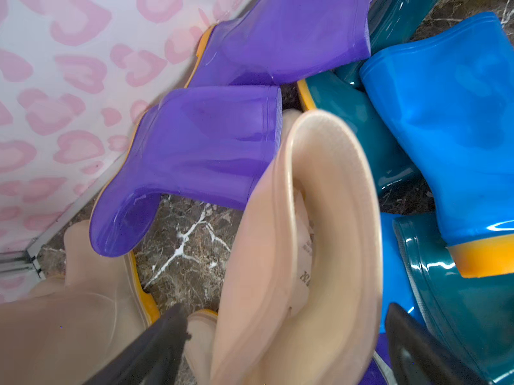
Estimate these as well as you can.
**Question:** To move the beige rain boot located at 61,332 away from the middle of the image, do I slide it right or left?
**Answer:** Left.

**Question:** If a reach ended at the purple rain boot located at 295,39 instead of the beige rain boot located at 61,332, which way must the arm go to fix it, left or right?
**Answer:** Left.

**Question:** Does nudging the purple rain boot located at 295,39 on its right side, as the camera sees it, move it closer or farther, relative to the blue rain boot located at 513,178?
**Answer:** Farther.

